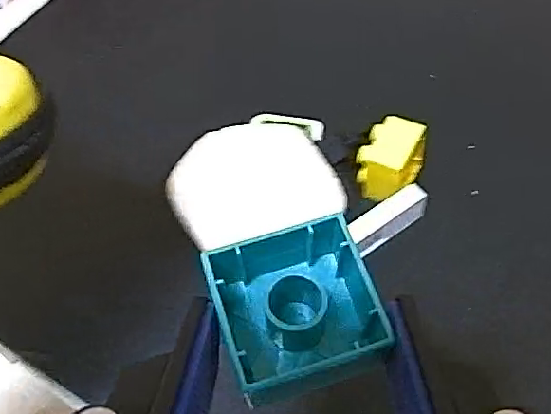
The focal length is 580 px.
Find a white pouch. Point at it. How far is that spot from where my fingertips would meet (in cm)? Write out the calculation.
Where the fingertips would meet: pixel (302, 331), depth ≈ 12.9 cm
White pouch: pixel (253, 187), depth ≈ 28.6 cm
Forward = object depth − fingertip depth = 28.6 − 12.9 = 15.7 cm
Right of the fingertips ≈ -2.2 cm
Down from the fingertips ≈ -2.8 cm
Distance = √(forward² + right² + down²) = √(15.7² + (-2.2)² + (-2.8)²) = 16.1 cm
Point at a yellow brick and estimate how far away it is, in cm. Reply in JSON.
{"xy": [392, 155], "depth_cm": 27.9}
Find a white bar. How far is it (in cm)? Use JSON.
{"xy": [392, 215], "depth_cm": 27.1}
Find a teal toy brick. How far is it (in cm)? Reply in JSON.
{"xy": [297, 307], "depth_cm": 12.0}
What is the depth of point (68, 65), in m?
0.397
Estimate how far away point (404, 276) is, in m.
0.271
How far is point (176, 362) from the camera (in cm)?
9.5
